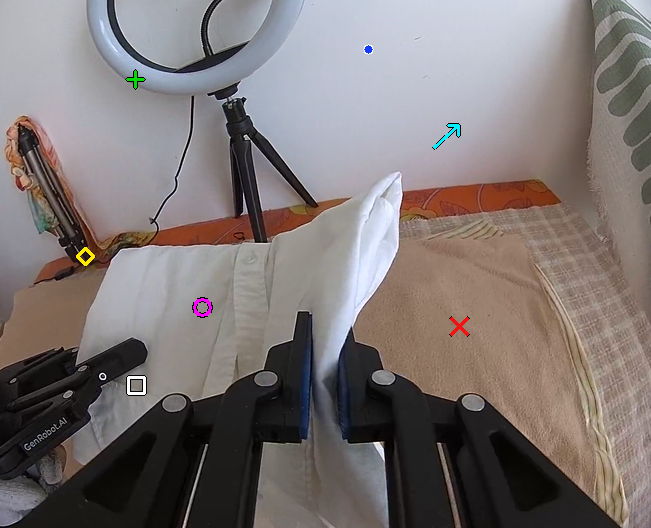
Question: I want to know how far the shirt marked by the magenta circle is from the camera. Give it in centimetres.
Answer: 18.1 centimeters, roughly.

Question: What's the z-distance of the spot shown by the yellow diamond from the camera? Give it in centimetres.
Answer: Maybe 43.9 centimeters.

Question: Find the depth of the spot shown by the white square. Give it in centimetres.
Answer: Close to 15.8 centimeters.

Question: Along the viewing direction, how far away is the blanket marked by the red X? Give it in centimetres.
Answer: The blanket marked by the red X sits about 24.1 centimeters away.

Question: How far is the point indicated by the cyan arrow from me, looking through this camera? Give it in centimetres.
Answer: Estimated at 34.6 centimeters.

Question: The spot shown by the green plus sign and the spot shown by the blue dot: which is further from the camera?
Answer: The spot shown by the blue dot, I'd say.

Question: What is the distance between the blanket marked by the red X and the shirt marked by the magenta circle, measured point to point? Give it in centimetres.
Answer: Straight line: 21.1 centimeters.

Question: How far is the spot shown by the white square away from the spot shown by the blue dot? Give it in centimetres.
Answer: The distance is about 40.4 centimeters.

